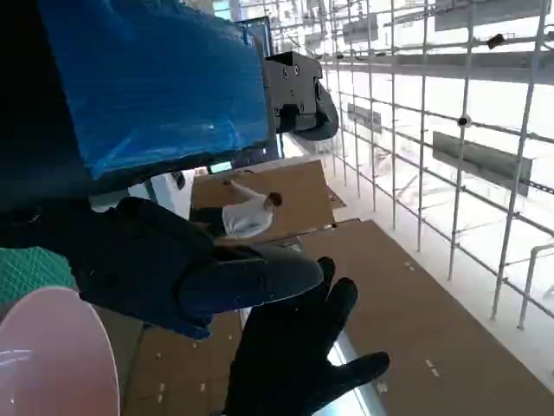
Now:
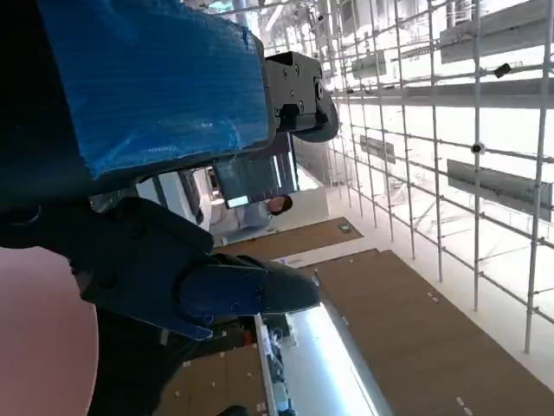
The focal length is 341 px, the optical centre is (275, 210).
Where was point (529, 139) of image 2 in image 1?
[515, 113]
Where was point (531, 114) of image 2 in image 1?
[519, 88]
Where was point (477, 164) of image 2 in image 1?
[462, 137]
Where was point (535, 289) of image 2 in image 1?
[506, 260]
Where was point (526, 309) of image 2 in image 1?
[496, 280]
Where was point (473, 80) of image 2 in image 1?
[466, 50]
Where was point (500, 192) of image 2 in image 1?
[482, 166]
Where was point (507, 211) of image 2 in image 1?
[487, 185]
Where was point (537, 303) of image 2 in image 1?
[507, 274]
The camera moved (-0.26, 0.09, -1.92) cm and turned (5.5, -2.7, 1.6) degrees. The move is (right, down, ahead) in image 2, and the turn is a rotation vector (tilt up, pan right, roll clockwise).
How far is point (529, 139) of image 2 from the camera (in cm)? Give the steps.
Match in image 1: (515, 113)
Lens distortion: small
Without the rotation = (515, 113) rotated by (-5.5, 2.7, -1.6) degrees = (531, 138)
Disparity in x = 531 − 529 = 2 px, too small to triangulate
Depth ≈ 249.6 cm
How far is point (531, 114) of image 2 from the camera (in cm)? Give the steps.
Match in image 1: (519, 88)
Lens distortion: small
Without the rotation = (519, 88) rotated by (-5.5, 2.7, -1.6) degrees = (533, 113)
Disparity in x = 533 − 531 = 2 px, too small to triangulate
Depth ≈ 242.5 cm
